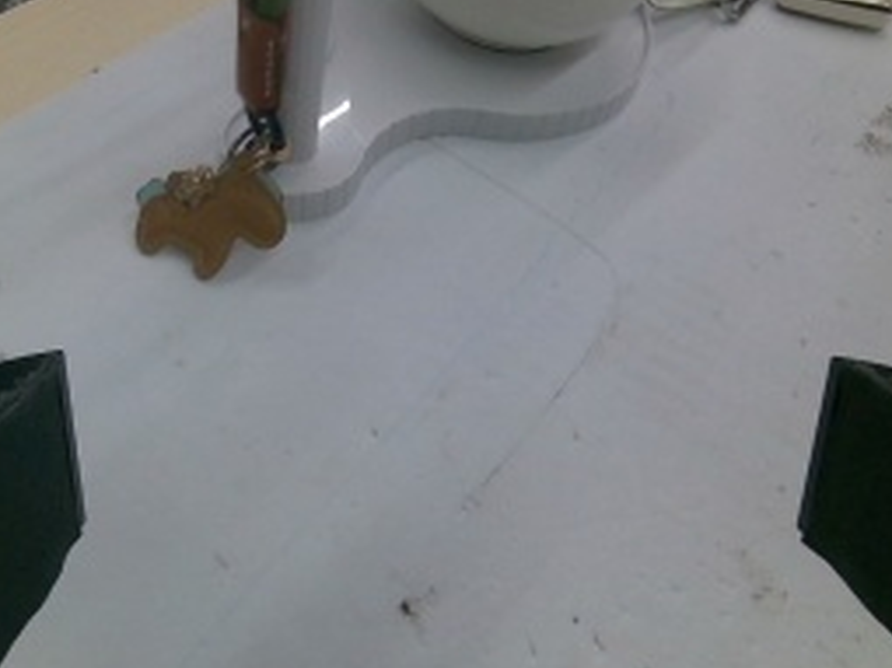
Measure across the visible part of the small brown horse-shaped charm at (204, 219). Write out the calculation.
Real span: about 5.6 cm
Edge pixels: (138, 246), (274, 192)
Span in the image = sqrt((274 - 138)^2 + (246 - 192)^2) = 146 px
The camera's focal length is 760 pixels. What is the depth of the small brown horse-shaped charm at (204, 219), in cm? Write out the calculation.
Distance from the camera = focal length * real span / span in the image = 760 * 5.6 / 146 = 29.2 cm
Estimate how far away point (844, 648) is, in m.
0.235
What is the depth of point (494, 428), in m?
0.262
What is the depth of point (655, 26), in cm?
40.3
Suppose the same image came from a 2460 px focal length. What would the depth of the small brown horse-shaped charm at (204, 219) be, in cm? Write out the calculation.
Distance from the camera = focal length * real span / span in the image = 2460 * 5.6 / 146 = 94.4 cm
